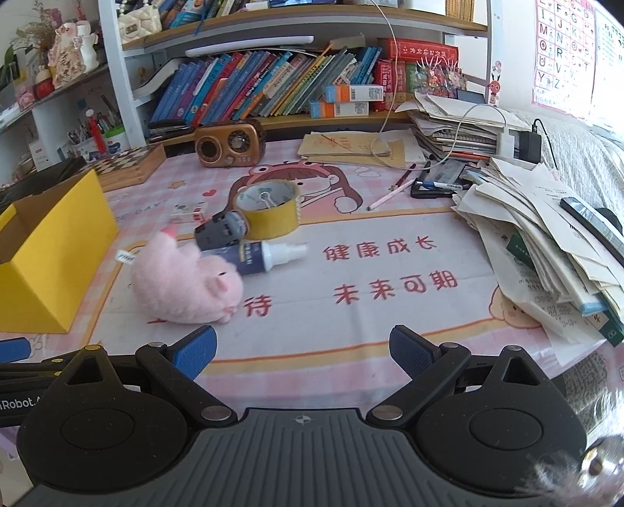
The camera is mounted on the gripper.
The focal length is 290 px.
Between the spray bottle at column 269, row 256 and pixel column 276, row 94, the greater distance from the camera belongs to pixel column 276, row 94.
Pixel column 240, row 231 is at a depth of 12.7 inches.
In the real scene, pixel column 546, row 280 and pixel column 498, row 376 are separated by 10.0 inches, point to point.
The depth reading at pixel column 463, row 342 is 9.0 inches.
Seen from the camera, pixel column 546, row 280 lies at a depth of 8.7 inches.
